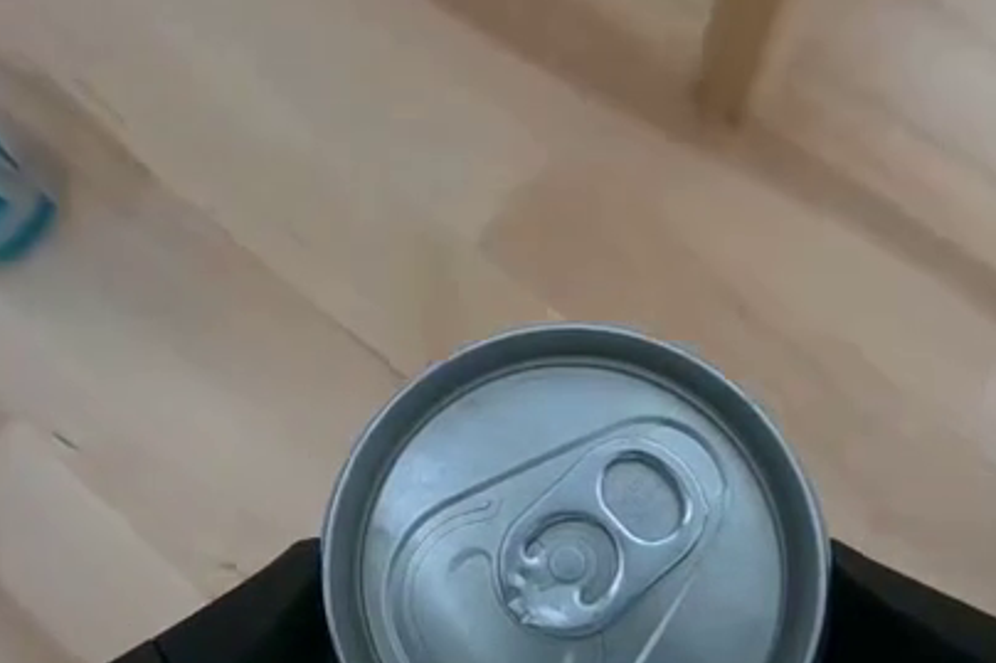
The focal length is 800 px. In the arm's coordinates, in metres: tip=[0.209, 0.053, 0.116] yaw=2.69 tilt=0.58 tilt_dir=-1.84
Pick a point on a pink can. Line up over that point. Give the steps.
Pink can: at (573, 580)
Going straight down, the gripper lands at: (576, 570)
Gap right in the picture ≈ 0.000 m
Gap up in the picture ≈ -0.002 m
Picture right, in the arm's axes = (cos(yaw), sin(yaw)) = (cos(2.69), sin(2.69)) = (-0.900, 0.436)
Picture up, in the arm's axes = (-sin(yaw), cos(yaw)) = (-0.436, -0.900)
Move = gap right * picture right + gap up * picture up = 0.000 * (-0.900, 0.436) + (-0.002) * (-0.436, -0.900) = (0.001, 0.002) m
Goal = tip + move = (0.209, 0.053) + (0.001, 0.002) = (0.210, 0.055) m
Length of the move = sqrt(0.001^2 + 0.002^2) = 0.002 m
Lined up before moving (within 0.02 m)? 0.002 < 0.02, so yes
